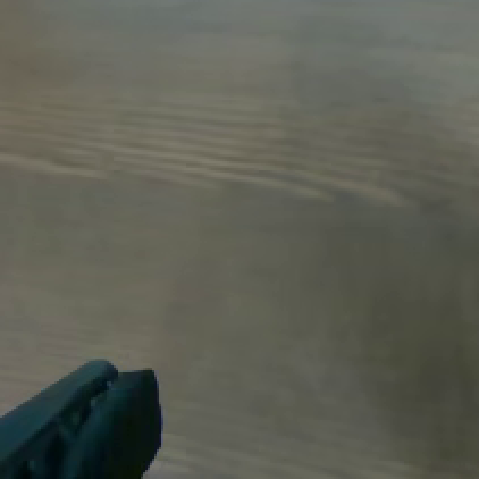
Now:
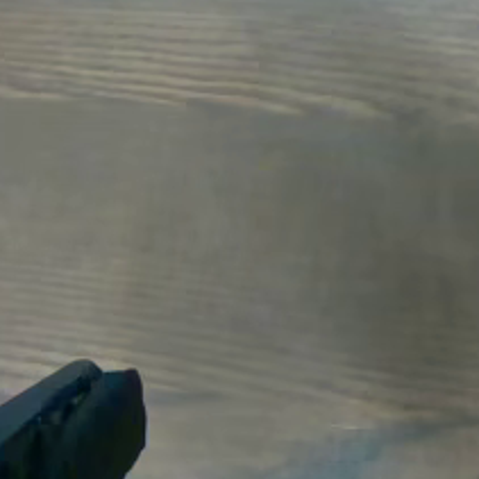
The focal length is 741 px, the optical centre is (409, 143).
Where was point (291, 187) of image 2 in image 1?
[318, 271]
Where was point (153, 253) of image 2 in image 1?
[180, 331]
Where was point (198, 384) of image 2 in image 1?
[218, 468]
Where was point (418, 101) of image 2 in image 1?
[445, 189]
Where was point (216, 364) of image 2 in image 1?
[237, 448]
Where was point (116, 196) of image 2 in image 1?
[148, 273]
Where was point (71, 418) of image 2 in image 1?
on the gripper
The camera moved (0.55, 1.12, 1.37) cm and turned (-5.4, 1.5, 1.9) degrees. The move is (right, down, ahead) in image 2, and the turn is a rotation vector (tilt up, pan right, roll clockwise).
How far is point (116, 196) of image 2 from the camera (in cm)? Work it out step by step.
Match in image 1: (148, 273)
Lens distortion: small
With the camera's turn undone = (148, 273) rotated by (5.4, -1.5, -1.9) degrees = (133, 212)
Shift in x = 133 - 116 = 17 px
Pixels from centre = 133 - 409 = -276 px
Depth = (focal length · move right - pixels from centre · move ahead) / shift = (741 · 0.55 - (-276) · 1.37) / 17 = (407.55 - (-378.12)) / 17 = 785.67 / 17 = 46.2 cm
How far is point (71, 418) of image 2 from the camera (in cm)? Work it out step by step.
Match in image 1: it moves with the camera, so can't triangulate
Depth ≈ 8.4 cm
